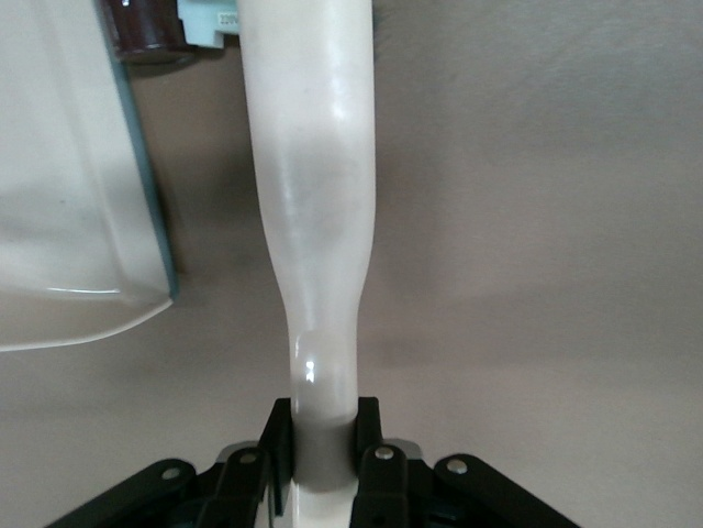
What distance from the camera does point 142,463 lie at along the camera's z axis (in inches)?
10.20

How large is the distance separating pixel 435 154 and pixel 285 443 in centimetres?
12.3

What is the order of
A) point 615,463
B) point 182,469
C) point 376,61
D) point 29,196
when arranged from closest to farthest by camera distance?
point 182,469
point 376,61
point 29,196
point 615,463

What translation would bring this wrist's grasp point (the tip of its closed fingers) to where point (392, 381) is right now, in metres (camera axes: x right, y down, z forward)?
(0.030, -0.001, 0.053)

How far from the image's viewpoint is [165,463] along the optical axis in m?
0.110

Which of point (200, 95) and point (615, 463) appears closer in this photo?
point (200, 95)

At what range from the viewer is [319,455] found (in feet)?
0.444

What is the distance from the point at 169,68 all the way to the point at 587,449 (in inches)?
10.58

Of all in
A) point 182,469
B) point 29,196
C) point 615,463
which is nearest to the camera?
point 182,469

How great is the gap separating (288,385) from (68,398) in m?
0.136

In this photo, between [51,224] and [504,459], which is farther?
[504,459]

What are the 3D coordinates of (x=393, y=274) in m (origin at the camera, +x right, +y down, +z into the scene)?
(0.018, 0.004, 0.196)

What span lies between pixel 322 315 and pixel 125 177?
0.123m

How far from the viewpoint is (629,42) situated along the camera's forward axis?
0.154 m

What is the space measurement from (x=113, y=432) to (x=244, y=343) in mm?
112

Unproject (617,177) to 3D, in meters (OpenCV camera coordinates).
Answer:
(0.107, -0.036, 0.170)

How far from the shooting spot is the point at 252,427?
0.238 meters

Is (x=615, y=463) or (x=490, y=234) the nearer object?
(x=490, y=234)

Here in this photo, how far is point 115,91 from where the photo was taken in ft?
0.579

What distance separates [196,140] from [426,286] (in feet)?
0.399

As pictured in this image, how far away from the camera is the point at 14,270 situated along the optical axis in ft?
0.697

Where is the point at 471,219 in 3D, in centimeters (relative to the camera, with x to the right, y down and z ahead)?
(5.1, -2.0, 18.3)

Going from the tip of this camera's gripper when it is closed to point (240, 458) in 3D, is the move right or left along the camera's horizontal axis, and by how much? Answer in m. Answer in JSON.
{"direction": "left", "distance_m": 0.020}

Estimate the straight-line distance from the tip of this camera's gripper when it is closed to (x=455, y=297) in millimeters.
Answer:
80

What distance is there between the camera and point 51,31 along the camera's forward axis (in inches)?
6.72

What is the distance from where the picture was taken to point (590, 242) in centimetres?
18.1

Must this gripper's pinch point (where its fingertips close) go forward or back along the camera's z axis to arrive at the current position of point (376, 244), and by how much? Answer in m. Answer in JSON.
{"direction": "forward", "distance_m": 0.028}
